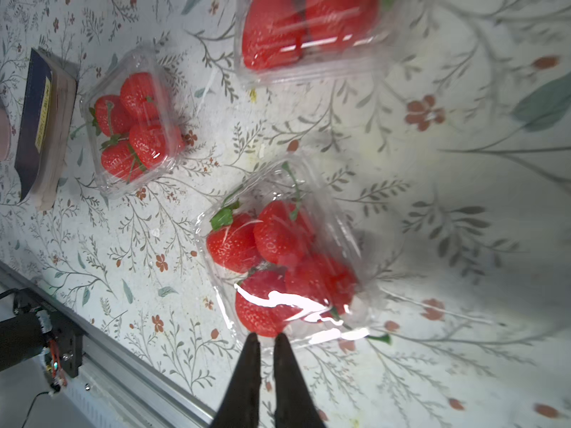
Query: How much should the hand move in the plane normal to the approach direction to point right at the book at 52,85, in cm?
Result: Shift 27.5 centimetres to the left and 8.4 centimetres up.
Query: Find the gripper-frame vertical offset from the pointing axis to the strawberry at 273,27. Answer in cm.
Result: The gripper should go 11.4 centimetres up.
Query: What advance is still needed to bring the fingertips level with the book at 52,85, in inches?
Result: Estimated 10.6 inches.
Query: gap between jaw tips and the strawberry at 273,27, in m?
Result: About 0.155 metres from the strawberry at 273,27.
